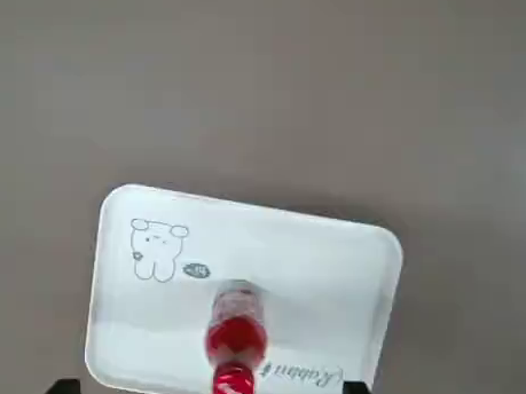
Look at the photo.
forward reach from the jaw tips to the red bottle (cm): 17.7
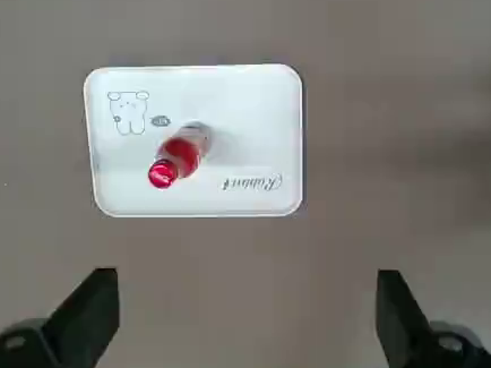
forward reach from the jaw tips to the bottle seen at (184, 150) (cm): 34.9
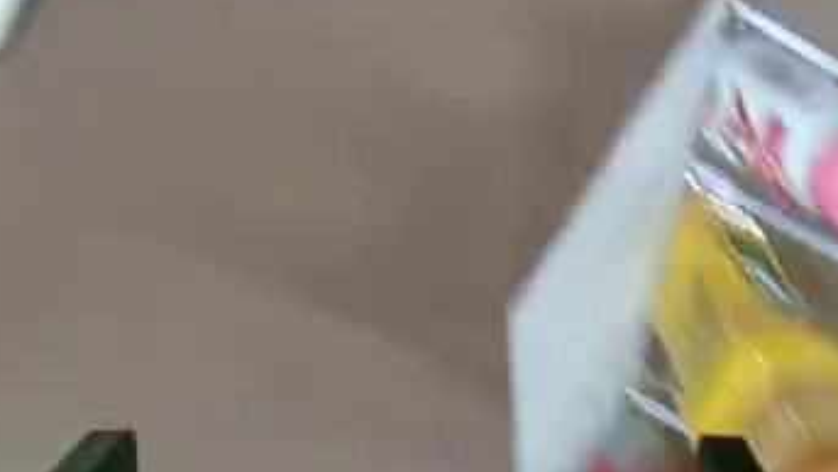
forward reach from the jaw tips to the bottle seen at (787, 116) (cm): 28.2
